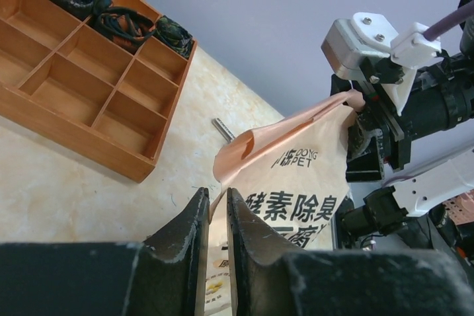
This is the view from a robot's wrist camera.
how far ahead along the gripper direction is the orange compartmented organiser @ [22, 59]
Counting only the direction the gripper points, the orange compartmented organiser is ahead of the jaw tips by 253 mm.
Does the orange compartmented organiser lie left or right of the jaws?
Compared with the jaws, the orange compartmented organiser is off to the left.
